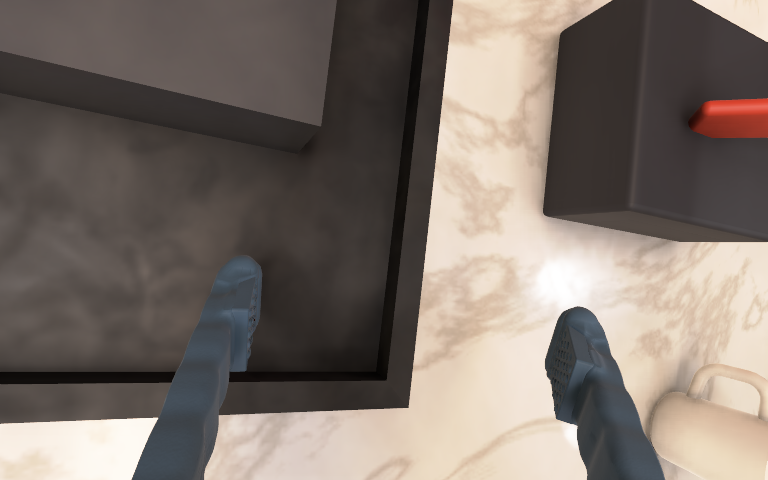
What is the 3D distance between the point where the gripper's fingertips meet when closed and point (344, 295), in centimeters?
5.8

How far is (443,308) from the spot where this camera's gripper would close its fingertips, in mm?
129

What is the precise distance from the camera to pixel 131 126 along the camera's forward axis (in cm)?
18.3

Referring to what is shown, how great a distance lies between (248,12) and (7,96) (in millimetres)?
111

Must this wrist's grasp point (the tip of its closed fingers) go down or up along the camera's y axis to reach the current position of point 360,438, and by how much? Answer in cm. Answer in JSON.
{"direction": "down", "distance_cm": 10.4}

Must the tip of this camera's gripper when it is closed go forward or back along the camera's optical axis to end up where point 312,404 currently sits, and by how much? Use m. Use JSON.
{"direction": "forward", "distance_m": 0.025}

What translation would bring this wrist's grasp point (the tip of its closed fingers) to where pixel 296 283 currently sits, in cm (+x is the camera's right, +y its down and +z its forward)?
(-5.6, -0.9, 3.8)

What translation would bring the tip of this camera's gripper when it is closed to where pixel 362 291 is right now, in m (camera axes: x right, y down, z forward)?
(-0.022, -0.003, 0.052)

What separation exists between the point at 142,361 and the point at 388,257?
0.435ft

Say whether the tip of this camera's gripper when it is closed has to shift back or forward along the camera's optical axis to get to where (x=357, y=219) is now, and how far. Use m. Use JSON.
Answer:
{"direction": "forward", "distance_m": 0.051}

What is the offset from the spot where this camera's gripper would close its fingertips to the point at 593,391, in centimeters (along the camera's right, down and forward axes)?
(5.6, 1.5, -5.0)

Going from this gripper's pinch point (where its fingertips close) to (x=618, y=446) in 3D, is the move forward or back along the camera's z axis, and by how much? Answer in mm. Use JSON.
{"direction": "back", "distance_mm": 73}

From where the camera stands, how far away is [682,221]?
282 millimetres

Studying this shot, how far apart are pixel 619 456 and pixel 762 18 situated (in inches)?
23.79

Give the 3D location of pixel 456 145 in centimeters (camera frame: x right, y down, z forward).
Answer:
(5.5, -7.2, 30.1)

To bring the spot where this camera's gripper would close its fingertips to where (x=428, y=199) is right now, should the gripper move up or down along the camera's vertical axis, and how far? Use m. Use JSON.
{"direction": "up", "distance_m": 0.055}

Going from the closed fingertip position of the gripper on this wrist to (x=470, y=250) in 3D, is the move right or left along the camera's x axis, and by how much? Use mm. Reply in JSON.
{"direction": "right", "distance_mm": 57}

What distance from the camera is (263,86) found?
0.152 meters

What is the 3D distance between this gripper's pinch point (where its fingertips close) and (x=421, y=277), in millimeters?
51

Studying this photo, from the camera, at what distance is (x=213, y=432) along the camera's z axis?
0.102 metres
